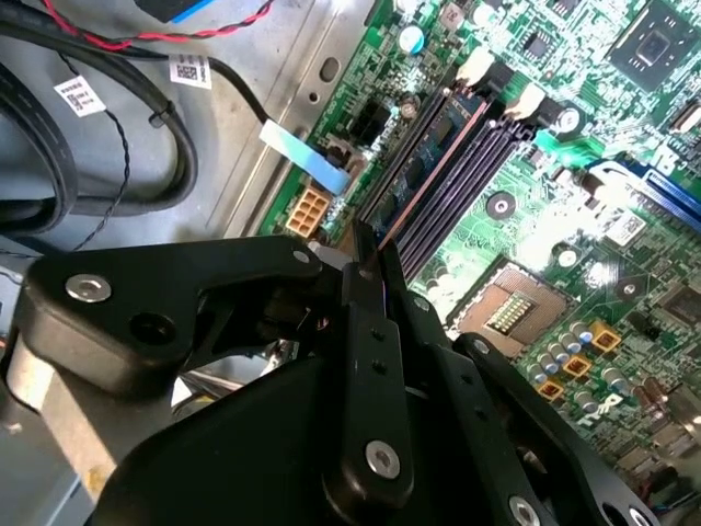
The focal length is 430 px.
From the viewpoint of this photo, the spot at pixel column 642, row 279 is 19 centimetres away.
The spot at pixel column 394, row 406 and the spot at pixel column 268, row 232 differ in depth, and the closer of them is the spot at pixel column 394, row 406.
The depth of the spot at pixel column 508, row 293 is 19 centimetres.
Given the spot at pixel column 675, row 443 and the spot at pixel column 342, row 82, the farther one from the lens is the spot at pixel column 675, row 443.
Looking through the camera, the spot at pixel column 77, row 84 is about 16 centimetres away.
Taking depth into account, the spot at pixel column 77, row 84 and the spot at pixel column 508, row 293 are 19 centimetres apart.
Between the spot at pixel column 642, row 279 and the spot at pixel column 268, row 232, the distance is 17 centimetres.
